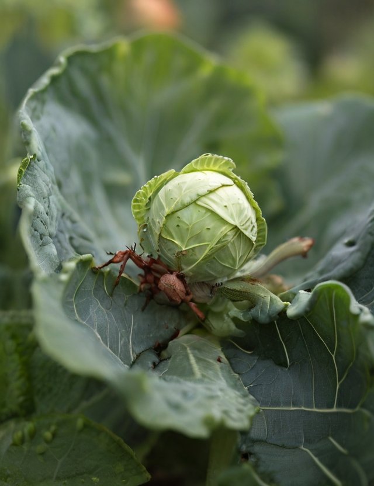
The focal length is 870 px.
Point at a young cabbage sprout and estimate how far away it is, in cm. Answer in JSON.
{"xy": [207, 245], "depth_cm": 42.3}
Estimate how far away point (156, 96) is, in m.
0.551
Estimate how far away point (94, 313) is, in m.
0.416
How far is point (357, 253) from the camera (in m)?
0.452
